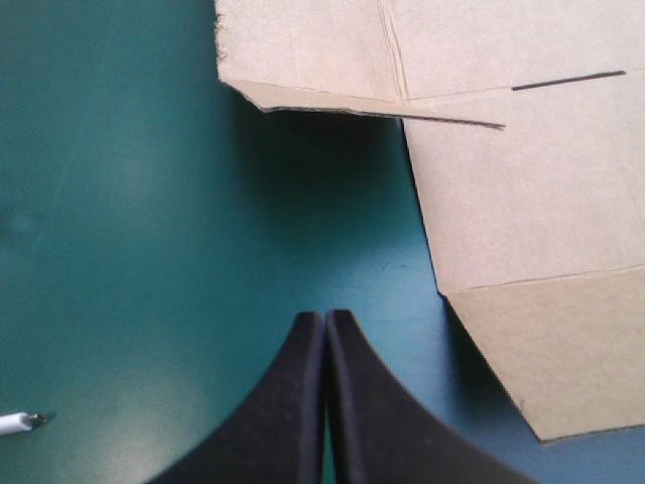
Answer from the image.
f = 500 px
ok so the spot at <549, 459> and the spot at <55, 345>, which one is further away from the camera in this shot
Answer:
the spot at <55, 345>
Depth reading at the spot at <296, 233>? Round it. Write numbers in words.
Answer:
twenty-five centimetres
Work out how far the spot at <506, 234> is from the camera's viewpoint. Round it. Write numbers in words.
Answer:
twenty-four centimetres
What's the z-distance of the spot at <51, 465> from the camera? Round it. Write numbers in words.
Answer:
twenty-two centimetres
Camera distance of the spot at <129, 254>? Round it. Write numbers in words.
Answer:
twenty-six centimetres
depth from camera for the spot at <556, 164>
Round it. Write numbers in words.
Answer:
twenty-five centimetres
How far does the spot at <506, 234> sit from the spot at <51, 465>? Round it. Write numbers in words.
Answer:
twenty-three centimetres
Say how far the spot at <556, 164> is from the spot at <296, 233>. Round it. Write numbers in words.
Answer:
fourteen centimetres
